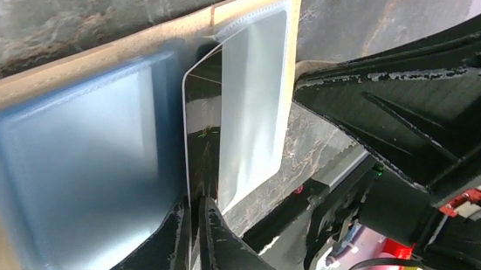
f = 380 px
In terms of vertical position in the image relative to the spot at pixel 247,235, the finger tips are further up.
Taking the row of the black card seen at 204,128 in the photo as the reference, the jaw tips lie below it.
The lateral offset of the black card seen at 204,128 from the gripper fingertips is 0.4 centimetres to the right.
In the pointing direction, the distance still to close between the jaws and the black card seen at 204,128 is 2.2 centimetres.
